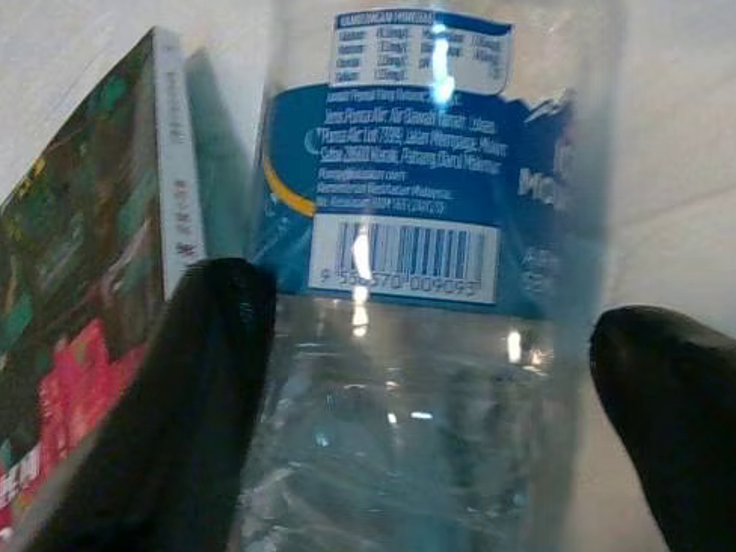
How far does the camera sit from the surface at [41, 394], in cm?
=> I'd say 16.5 cm.
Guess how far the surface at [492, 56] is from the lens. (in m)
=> Around 0.100 m.
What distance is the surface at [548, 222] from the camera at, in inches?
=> Around 4.1 in.
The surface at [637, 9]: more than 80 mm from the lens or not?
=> yes
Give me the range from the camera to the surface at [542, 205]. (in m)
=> The depth is 0.102 m.
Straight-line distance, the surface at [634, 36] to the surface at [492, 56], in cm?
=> I'd say 3.7 cm.
